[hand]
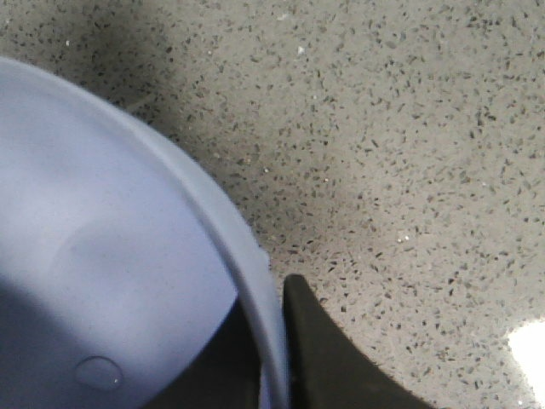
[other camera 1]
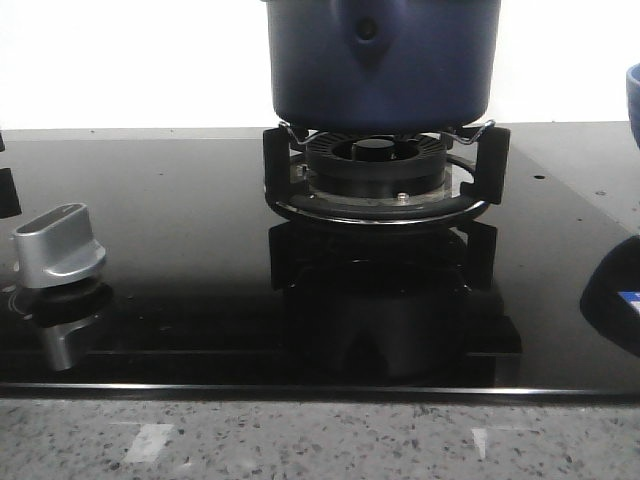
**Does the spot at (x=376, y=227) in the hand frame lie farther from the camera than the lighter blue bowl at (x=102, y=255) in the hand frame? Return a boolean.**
True

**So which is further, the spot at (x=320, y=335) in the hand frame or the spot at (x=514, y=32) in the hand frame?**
The spot at (x=514, y=32) in the hand frame.

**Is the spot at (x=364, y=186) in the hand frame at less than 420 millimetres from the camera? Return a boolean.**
True

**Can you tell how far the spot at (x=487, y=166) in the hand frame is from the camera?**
173 millimetres.

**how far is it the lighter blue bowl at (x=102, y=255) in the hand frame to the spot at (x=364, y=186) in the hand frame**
108 millimetres.

